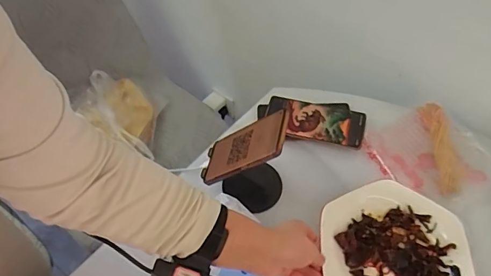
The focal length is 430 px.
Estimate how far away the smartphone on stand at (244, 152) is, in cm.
59.3
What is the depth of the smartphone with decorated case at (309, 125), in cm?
73.0
